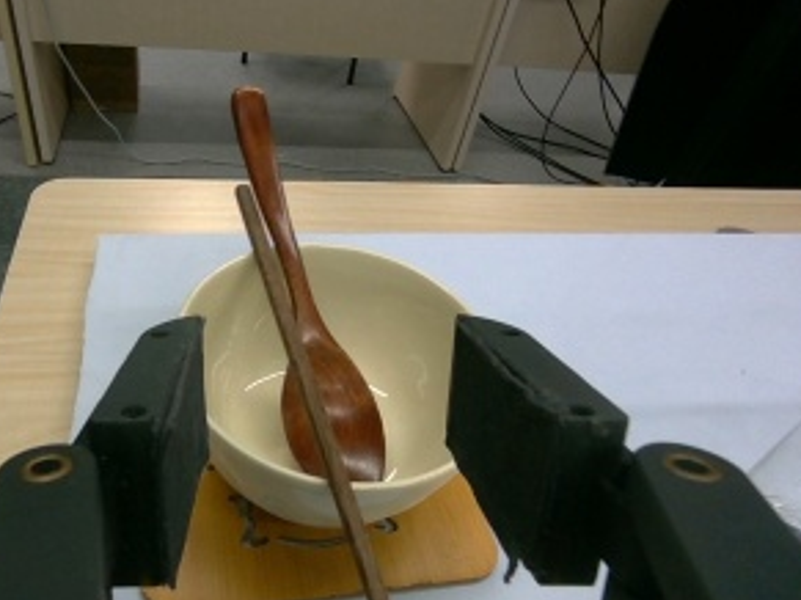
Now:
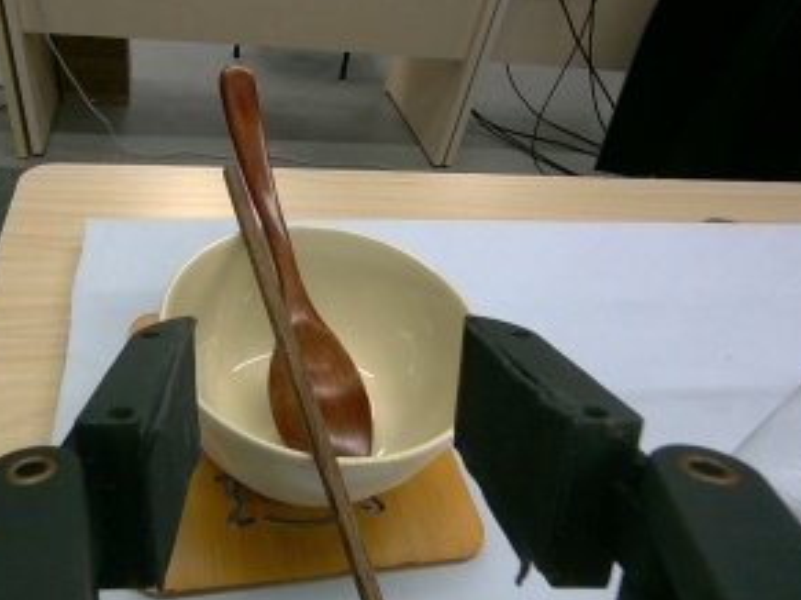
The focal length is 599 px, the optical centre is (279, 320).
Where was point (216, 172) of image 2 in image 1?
[226, 186]
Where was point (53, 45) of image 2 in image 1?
[63, 54]
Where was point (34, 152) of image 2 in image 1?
[44, 160]
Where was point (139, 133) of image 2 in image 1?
[148, 140]
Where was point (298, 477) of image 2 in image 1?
[312, 501]
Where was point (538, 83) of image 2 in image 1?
[546, 87]
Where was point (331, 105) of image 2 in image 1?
[339, 111]
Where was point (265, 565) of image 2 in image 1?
[279, 586]
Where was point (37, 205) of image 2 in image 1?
[50, 220]
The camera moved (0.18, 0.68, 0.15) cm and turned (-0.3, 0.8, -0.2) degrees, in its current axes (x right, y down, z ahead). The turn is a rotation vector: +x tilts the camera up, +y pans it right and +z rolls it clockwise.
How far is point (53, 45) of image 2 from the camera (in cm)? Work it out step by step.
Match in image 1: (63, 54)
Lens distortion: small
Corrected for the turn = (63, 54) rotated by (0.3, -0.8, 0.2) degrees = (54, 48)
Disparity in y = 48 − 45 = 3 px, too small to triangulate
Estimated depth ≈ 174.9 cm
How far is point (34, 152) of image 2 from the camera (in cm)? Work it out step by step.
Match in image 1: (44, 160)
Lens distortion: small
Corrected for the turn = (44, 160) rotated by (0.3, -0.8, 0.2) degrees = (35, 155)
Disparity in y = 155 − 152 = 3 px, too small to triangulate
Estimated depth ≈ 163.4 cm
